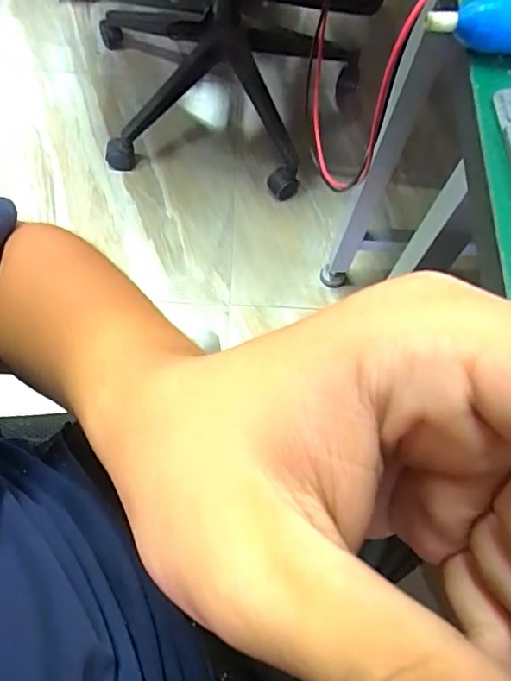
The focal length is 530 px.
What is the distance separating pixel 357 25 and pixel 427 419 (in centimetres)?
131.6

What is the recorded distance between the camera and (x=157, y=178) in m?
1.23

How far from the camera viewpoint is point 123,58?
4.605 ft

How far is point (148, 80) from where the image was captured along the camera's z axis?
4.201 feet

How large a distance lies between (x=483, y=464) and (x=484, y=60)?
29.4 cm

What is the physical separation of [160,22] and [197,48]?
0.413 ft

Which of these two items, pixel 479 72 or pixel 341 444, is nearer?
pixel 341 444

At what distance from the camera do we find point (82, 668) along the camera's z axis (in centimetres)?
23.7

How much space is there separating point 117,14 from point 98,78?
0.15 metres

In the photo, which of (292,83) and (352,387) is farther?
(292,83)

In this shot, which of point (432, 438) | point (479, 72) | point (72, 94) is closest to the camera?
point (432, 438)

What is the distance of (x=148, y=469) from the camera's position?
106mm

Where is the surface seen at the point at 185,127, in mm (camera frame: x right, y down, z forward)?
(-170, -496, 1308)

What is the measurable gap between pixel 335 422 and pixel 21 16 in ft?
5.59

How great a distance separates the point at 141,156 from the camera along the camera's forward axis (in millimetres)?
1225

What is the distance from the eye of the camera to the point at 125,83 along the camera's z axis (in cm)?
132.1

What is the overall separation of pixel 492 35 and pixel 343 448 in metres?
0.30

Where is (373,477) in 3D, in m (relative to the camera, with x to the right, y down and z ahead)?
(0.020, 0.024, 0.089)

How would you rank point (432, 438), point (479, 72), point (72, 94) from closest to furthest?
point (432, 438) < point (479, 72) < point (72, 94)

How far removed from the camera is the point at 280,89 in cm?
133.4

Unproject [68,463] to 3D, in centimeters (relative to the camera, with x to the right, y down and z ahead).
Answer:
(-13.4, 8.9, 36.6)

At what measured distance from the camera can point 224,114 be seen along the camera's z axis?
4.522 ft

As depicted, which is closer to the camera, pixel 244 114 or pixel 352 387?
pixel 352 387
